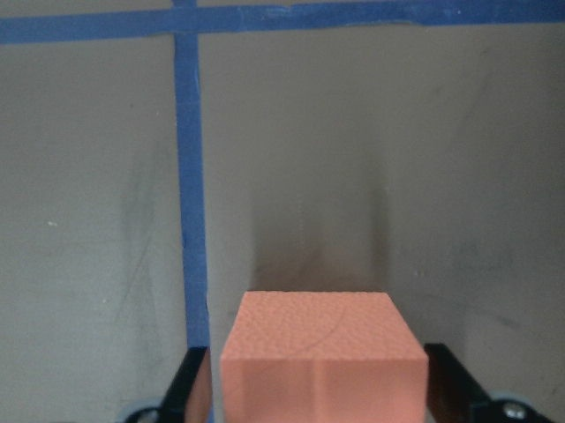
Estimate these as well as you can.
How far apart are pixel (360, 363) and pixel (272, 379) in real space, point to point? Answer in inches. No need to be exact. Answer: about 1in
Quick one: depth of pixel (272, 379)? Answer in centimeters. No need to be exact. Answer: about 11cm
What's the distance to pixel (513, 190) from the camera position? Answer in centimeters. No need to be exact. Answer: about 16cm
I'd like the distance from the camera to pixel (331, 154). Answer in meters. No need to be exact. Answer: about 0.17m
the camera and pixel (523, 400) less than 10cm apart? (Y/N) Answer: N
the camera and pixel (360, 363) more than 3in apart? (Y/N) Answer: Y
